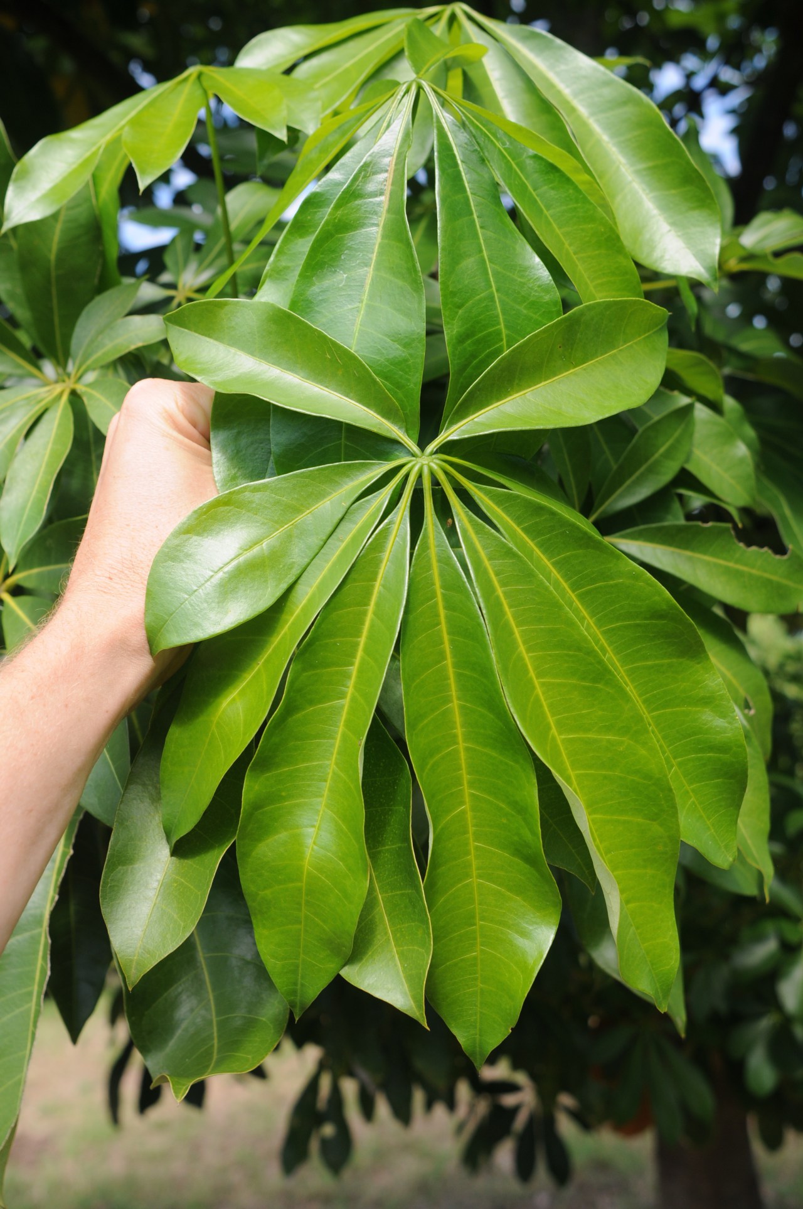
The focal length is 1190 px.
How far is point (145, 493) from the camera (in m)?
0.437
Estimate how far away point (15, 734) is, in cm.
41.4
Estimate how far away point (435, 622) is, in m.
0.393
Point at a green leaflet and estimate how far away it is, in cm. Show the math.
Location: (473, 811)
Endpoints: (430, 506), (497, 1044)
Size in pixels = √((497 - 430)² + (1044 - 506)²) = 542 px
Real size ≈ 17.5 cm
Depth = focal length × real size / size in pixels = 1190 × 17.5 / 542 = 38.4 cm
